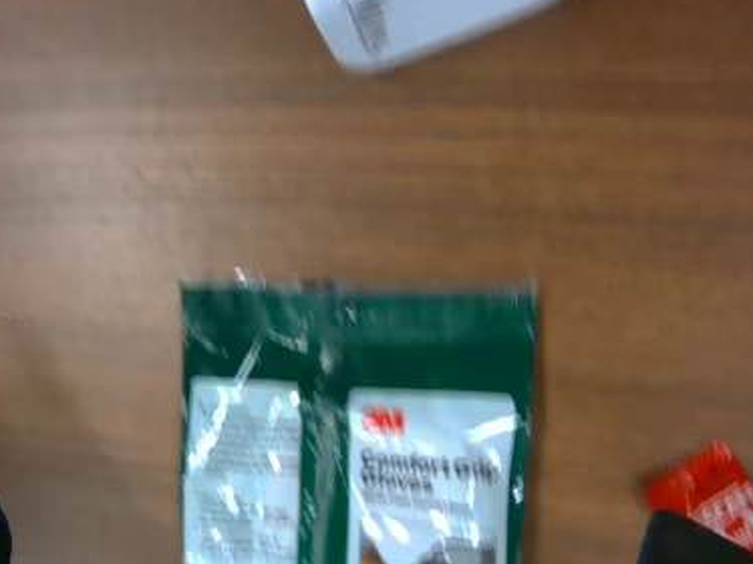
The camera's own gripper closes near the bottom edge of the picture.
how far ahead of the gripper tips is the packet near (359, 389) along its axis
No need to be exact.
Around 5 in
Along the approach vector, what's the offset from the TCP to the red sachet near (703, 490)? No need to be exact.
Around 4 in
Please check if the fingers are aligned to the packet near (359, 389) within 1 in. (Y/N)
N
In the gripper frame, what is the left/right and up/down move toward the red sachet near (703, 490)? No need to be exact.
Right by 5 in, then down by 3 in
